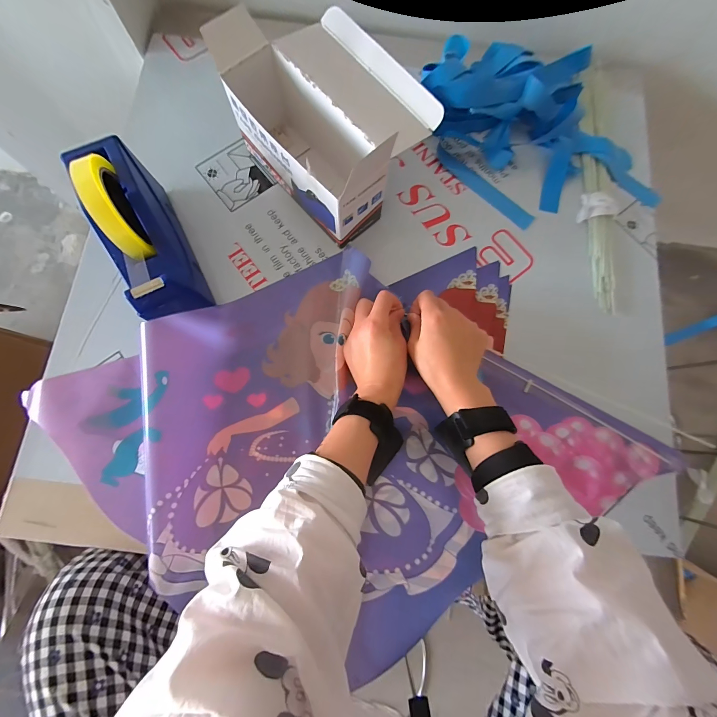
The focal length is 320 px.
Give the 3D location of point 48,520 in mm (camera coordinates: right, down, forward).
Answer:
(-361, 188, 366)

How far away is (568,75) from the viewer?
480 millimetres

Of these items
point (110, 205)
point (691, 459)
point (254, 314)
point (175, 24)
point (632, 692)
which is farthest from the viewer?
point (691, 459)

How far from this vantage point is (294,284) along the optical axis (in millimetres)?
430

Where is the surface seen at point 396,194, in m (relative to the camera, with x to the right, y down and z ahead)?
(0.055, -0.241, 0.460)

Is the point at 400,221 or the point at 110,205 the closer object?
the point at 110,205

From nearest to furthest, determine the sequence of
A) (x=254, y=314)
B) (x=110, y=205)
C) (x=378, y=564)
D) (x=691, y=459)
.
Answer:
1. (x=110, y=205)
2. (x=378, y=564)
3. (x=254, y=314)
4. (x=691, y=459)

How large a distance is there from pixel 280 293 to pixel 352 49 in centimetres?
30.9

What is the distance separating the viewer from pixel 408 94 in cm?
36.9

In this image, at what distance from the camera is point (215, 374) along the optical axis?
1.272ft

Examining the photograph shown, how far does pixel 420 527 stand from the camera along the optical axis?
373 millimetres

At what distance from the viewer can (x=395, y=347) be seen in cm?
36.0

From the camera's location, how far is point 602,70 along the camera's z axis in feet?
1.711

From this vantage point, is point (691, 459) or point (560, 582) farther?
point (691, 459)

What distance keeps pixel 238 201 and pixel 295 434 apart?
338 millimetres

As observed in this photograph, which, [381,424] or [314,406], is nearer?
[381,424]

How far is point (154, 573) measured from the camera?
0.328 metres

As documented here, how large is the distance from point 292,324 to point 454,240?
0.851 feet

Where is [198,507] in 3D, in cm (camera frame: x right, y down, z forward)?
(-18.4, 17.0, 36.1)

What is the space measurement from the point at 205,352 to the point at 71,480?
21.7 cm

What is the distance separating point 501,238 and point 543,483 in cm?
34.0

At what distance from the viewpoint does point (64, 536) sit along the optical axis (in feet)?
1.193

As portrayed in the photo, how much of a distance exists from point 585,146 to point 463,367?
427mm
